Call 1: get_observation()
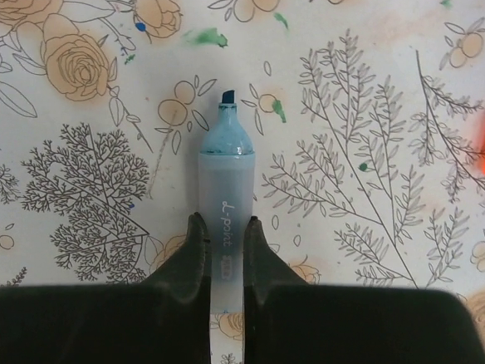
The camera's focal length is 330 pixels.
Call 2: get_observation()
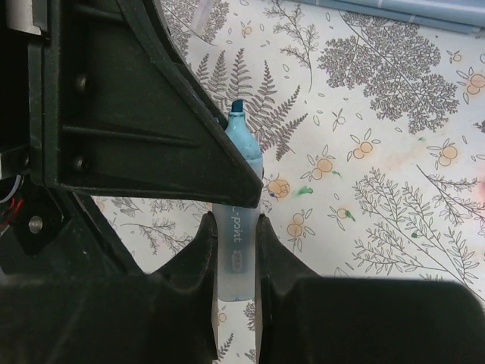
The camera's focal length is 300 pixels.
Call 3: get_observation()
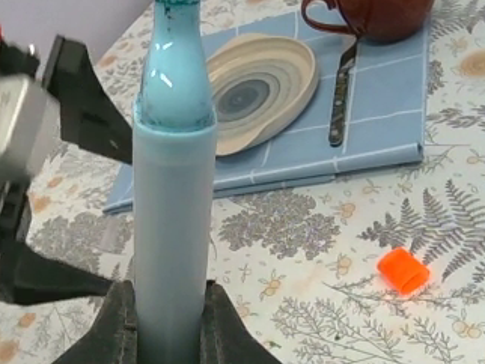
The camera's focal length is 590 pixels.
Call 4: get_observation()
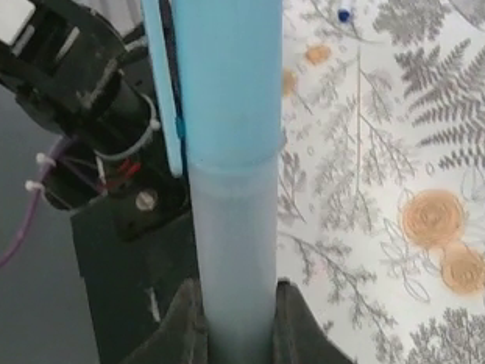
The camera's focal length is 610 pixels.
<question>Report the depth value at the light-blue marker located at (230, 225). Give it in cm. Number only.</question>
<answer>10</answer>
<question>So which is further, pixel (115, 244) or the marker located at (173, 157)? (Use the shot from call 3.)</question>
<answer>pixel (115, 244)</answer>
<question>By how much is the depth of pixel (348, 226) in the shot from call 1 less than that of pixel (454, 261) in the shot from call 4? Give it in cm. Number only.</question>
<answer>20</answer>
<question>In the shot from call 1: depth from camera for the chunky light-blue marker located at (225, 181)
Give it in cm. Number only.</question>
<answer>13</answer>
